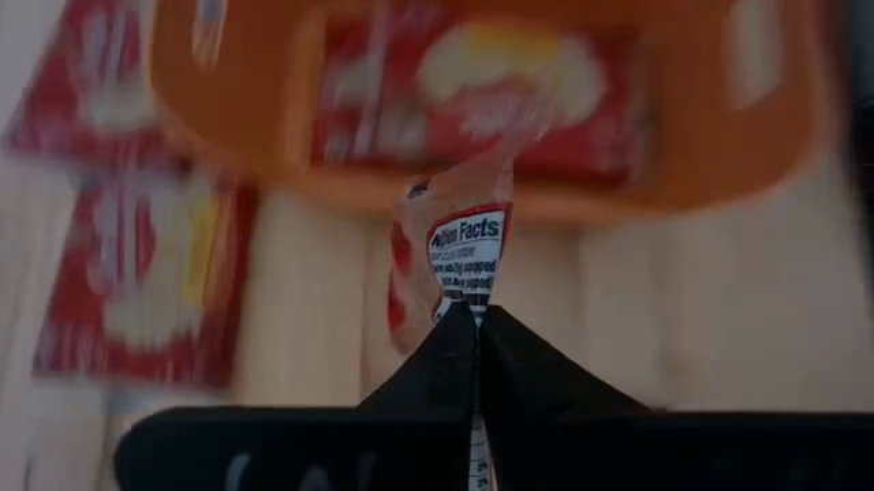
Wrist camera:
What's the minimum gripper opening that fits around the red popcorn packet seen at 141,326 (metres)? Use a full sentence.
The true width of the red popcorn packet seen at 141,326 is 0.11 m.
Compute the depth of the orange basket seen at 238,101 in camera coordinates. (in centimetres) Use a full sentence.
In this image, the depth of the orange basket seen at 238,101 is roughly 23 cm.
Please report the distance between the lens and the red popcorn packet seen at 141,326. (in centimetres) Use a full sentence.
The z-distance from the camera to the red popcorn packet seen at 141,326 is 26 cm.
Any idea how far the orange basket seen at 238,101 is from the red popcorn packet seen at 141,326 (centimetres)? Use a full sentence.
The distance separating the orange basket seen at 238,101 and the red popcorn packet seen at 141,326 is roughly 15 cm.
